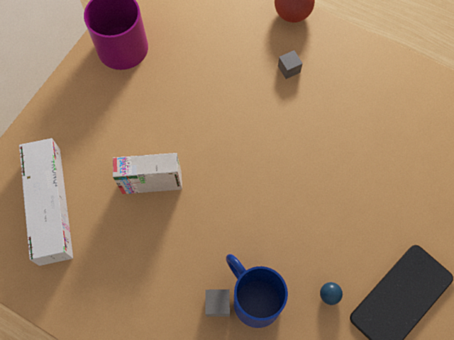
Based on this photo, what's the distance between the mug @ (257, 293) and the ball @ (331, 293)? Approximately 10.1cm.
How far off is the ball @ (331, 293) from whoever took this picture? Approximately 73.6cm.
depth from camera for the mug @ (257, 293) Approximately 76.3cm.
How much farther into the scene does the spot at (105, 10) lie than the spot at (389, 292)? Approximately 11.9cm.
camera to the box @ (45, 202) distance pls Approximately 77.3cm.
